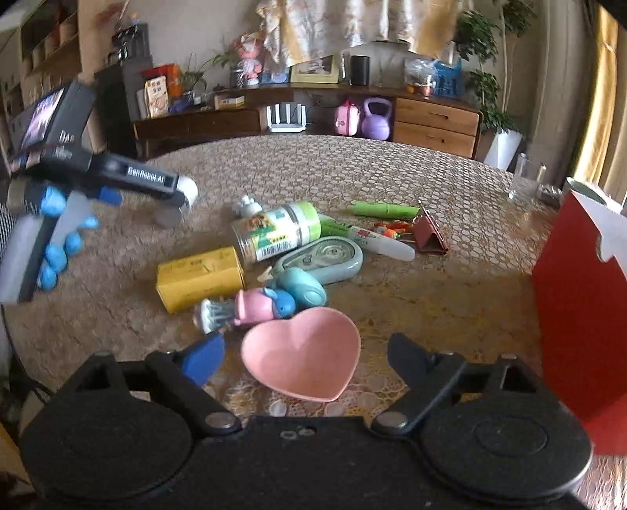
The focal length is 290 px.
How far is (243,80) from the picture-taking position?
1.642m

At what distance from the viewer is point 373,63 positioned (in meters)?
1.506

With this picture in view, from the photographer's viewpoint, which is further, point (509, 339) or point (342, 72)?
point (342, 72)

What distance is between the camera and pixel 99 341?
0.198 meters

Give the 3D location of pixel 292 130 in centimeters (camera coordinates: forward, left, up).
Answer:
(172.6, 10.6, 88.1)

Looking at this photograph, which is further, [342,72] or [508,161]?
[342,72]

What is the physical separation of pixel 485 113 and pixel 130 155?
267.1 centimetres

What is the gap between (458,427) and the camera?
50mm

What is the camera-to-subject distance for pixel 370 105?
4.914 feet

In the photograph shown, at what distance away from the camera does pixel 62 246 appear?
17.7 cm

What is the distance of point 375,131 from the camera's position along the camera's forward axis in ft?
4.986

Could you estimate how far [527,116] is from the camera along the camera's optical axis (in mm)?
1226

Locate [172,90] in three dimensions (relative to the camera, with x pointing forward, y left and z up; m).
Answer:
(1.823, 1.081, 1.407)

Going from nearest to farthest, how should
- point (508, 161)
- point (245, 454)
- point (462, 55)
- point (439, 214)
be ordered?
point (245, 454) → point (439, 214) → point (462, 55) → point (508, 161)

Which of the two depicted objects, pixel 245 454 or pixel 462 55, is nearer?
pixel 245 454

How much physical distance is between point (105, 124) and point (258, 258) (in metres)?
2.770

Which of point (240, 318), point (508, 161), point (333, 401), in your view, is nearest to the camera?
point (333, 401)

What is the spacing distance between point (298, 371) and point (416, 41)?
6.143 ft

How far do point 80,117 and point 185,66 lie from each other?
2.319m

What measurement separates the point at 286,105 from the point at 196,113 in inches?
24.61

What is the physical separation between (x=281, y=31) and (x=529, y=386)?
203.6 centimetres

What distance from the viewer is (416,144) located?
58.80 inches

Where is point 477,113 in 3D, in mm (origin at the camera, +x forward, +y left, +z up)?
(1252, -937, 855)
